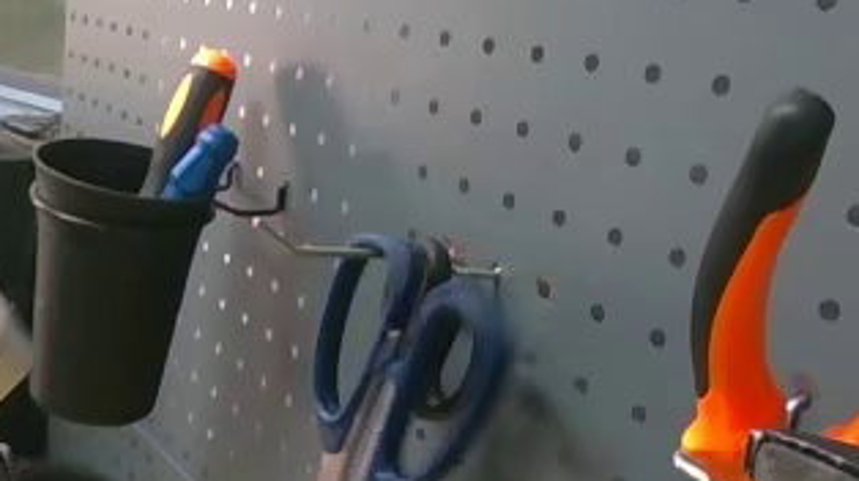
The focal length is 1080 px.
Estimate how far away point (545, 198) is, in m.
0.34
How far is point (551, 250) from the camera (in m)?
0.34
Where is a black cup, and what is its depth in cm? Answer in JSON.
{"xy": [116, 250], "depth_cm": 44.3}
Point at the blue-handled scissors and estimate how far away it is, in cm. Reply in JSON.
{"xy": [425, 315], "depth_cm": 37.3}
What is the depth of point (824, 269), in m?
0.26
